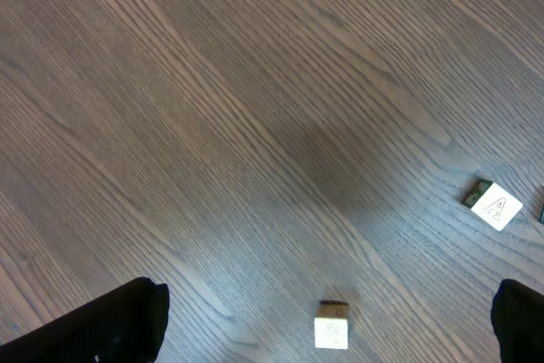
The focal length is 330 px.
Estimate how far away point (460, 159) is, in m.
0.303
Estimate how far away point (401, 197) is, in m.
0.314
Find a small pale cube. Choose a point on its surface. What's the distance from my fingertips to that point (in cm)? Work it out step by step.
Where the fingertips would meet: pixel (313, 298), depth ≈ 9.5 cm
Small pale cube: pixel (330, 321), depth ≈ 30.3 cm
Ahead = object depth − fingertip depth = 30.3 − 9.5 = 20.8 cm
Right of the fingertips ≈ 1.4 cm
Down from the fingertips ≈ 9.4 cm
Distance = √(ahead² + right² + down²) = √(20.8² + 1.4² + 9.4²) = 22.9 cm
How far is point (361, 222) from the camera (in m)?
0.321
